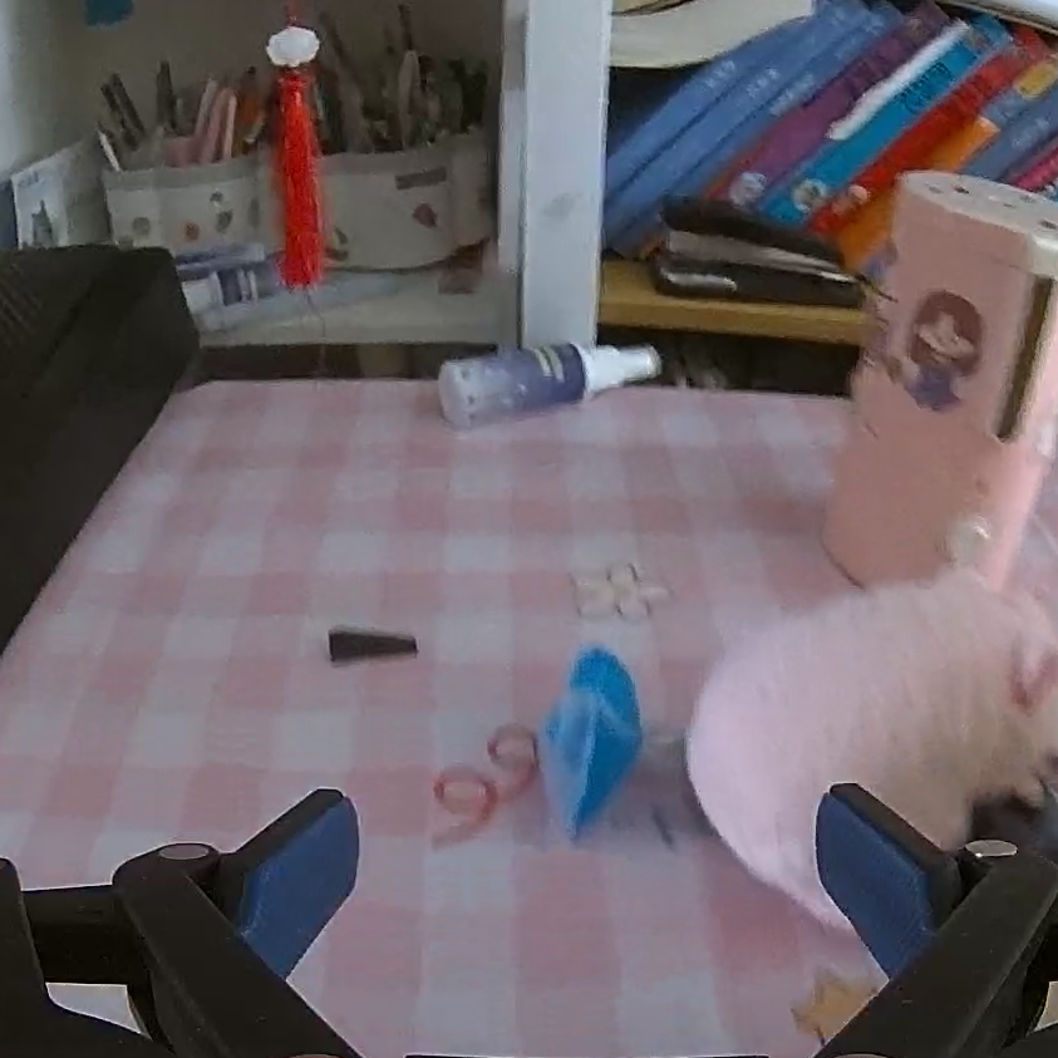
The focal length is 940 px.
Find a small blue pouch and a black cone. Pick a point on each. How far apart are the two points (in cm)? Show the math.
Small blue pouch: at (587, 748), depth: about 26.2 cm
Black cone: at (370, 644), depth: about 32.7 cm
Gap across the image: about 8.1 cm
Depth gap = 32.7 - 26.2 = 6.5 cm
Total distance = sqrt(gap across the image^2 + depth gap^2) = sqrt(8.1^2 + 6.5^2) = 10.4 cm
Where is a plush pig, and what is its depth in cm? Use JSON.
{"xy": [862, 714], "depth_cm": 22.1}
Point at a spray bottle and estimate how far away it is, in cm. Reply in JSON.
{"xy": [542, 375], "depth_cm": 45.8}
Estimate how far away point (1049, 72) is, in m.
0.478
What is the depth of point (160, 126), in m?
0.578
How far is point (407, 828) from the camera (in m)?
0.269
